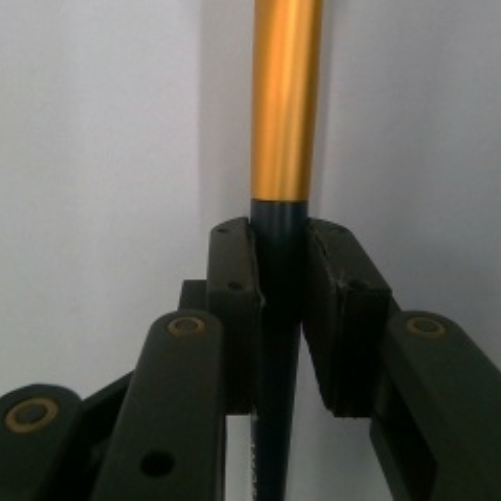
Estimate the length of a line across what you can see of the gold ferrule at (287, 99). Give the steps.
Real size ~ 1.2 cm
Opposite edges: (254, 98), (314, 101)
Size in the image = sqrt((314 - 254)**2 + (101 - 98)**2) = 60 px
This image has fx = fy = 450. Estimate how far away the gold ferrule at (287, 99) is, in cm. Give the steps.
Distance from the camera = focal length * real size / size in the image = 450 * 1.2 / 60 = 9.0 cm
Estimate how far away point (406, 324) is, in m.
0.074
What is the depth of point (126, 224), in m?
0.122
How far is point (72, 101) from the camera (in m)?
0.115
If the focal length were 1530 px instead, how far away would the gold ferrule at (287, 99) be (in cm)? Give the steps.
Distance from the camera = focal length * real size / size in the image = 1530 * 1.2 / 60 = 30.6 cm
